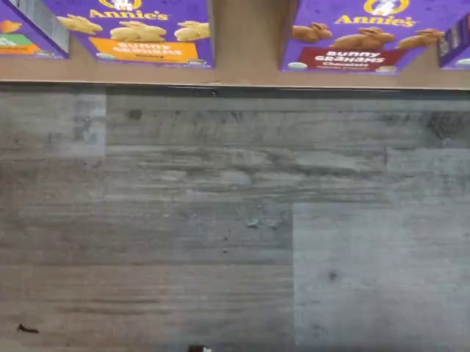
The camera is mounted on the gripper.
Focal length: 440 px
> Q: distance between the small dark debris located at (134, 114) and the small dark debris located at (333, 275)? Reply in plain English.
approx 33.7 centimeters
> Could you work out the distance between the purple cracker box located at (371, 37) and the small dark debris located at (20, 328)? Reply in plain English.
I'd say 53.7 centimeters.
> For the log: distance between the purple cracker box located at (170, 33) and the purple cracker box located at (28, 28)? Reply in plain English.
13.8 centimeters or so.
